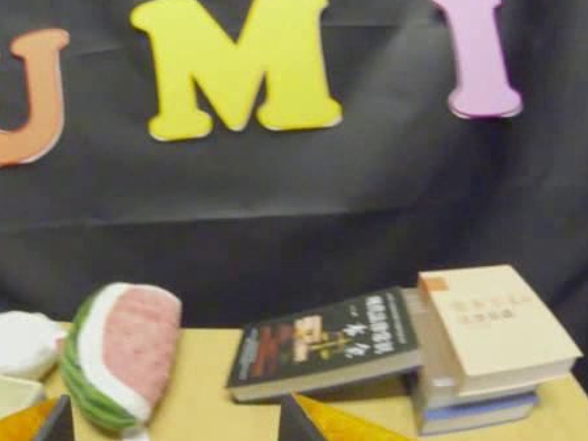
lens-to-point at <229, 344> distance:
69.1 centimetres.
the point at <307, 117> z-depth:
74.3 centimetres.
closest between the point at <172, 234> and the point at <290, 9>:
The point at <290, 9>.
distance from camera to the point at <58, 286>:
80.8 centimetres.
camera range to the point at <151, 250>:
79.5 centimetres.
